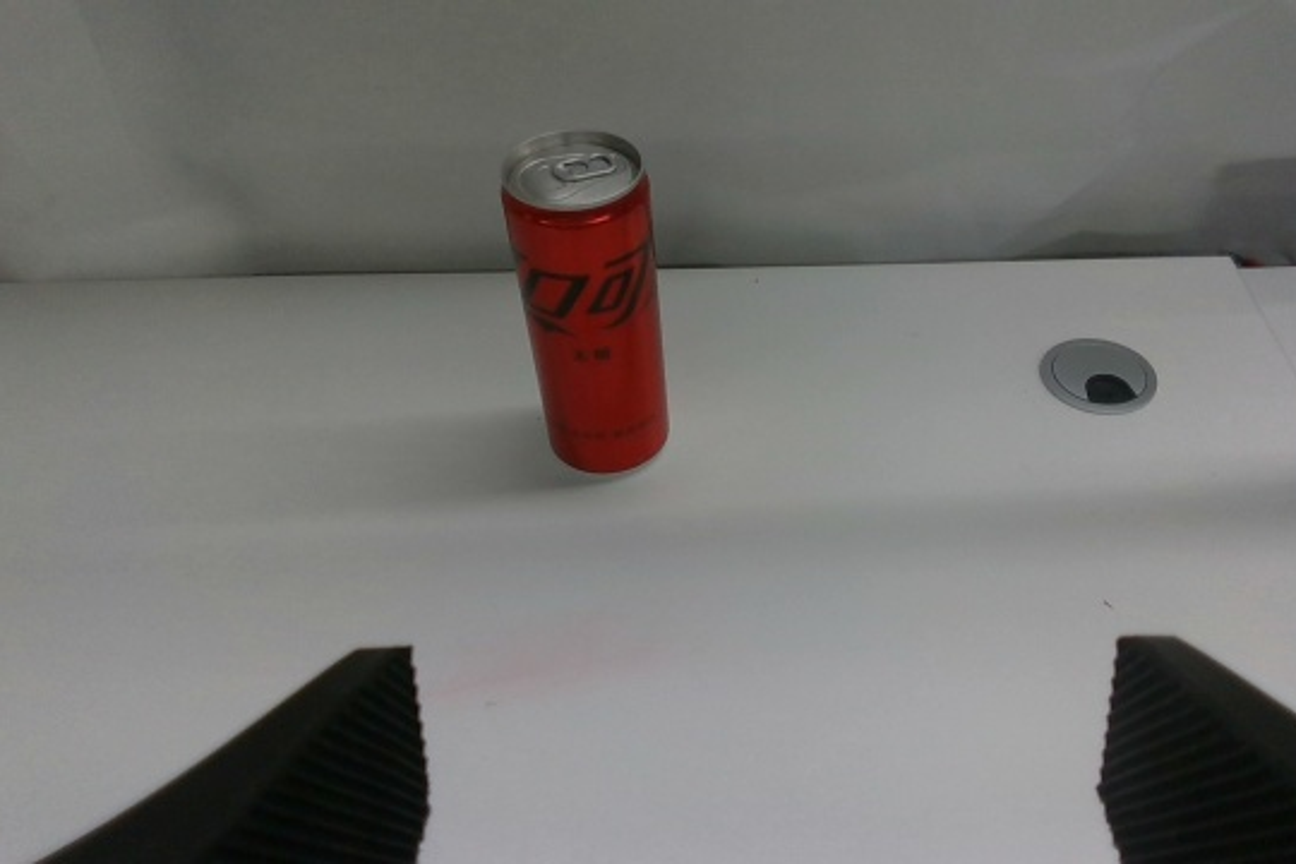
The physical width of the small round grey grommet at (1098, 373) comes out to 2.2 inches.
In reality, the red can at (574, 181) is 2.1 inches wide.
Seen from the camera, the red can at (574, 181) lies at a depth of 16.1 inches.
